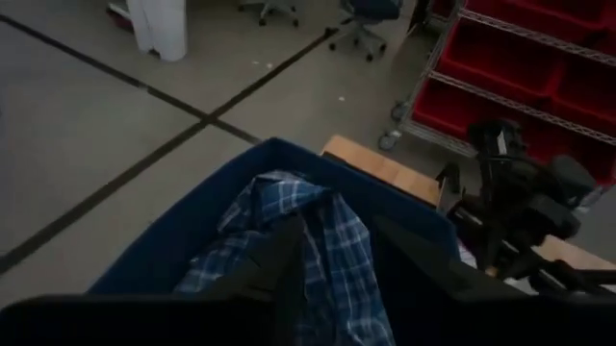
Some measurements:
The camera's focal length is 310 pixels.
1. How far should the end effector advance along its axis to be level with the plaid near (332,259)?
7.3 inches
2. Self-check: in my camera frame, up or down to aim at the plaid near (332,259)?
down
